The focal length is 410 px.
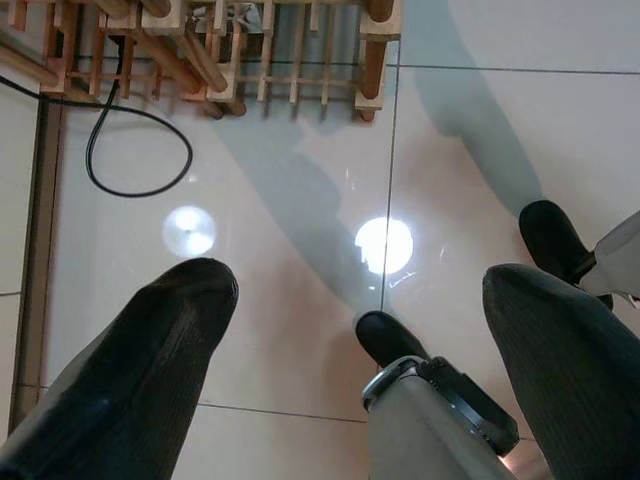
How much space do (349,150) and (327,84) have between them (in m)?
0.112

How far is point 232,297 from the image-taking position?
0.332 ft

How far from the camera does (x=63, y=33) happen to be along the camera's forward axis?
1.932 feet

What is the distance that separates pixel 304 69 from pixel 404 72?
16.6cm

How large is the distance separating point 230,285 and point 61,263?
75.4 cm

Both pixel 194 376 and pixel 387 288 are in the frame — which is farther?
pixel 387 288

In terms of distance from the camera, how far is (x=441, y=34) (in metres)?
0.655

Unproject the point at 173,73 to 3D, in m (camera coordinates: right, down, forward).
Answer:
(-0.192, -0.225, 0.528)

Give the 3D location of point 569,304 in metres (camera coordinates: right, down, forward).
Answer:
(0.045, 0.011, 0.073)

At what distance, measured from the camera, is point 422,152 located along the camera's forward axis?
0.664m

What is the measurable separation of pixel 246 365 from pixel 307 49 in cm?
54.5

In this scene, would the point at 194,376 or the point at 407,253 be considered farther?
the point at 407,253

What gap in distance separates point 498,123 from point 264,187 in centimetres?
39.9

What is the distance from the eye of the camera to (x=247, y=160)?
688mm

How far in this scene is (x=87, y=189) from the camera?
707 millimetres

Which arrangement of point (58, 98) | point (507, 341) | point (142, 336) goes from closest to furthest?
1. point (142, 336)
2. point (507, 341)
3. point (58, 98)

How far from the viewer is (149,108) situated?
2.267 ft

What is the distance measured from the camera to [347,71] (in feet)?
2.237

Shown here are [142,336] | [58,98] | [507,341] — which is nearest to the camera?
[142,336]

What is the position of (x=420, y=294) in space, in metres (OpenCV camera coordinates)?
(0.166, 0.082, 0.668)

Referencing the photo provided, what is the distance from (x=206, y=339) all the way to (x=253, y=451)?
710 millimetres

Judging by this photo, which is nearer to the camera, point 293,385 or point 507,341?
point 507,341

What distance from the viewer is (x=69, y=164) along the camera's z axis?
27.85 inches
